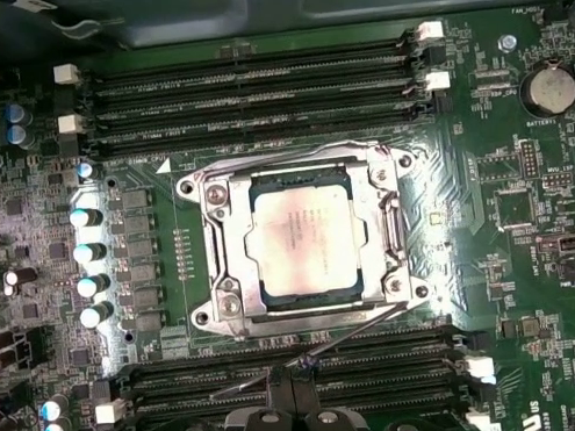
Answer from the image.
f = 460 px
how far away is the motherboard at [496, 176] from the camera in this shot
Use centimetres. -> 20.6
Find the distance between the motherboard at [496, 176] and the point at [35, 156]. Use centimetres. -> 20.1
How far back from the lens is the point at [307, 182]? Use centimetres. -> 19.4
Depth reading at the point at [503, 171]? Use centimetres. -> 20.6
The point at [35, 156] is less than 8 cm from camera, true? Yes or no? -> No
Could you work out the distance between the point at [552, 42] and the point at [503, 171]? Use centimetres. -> 6.2
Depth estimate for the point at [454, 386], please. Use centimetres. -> 19.5
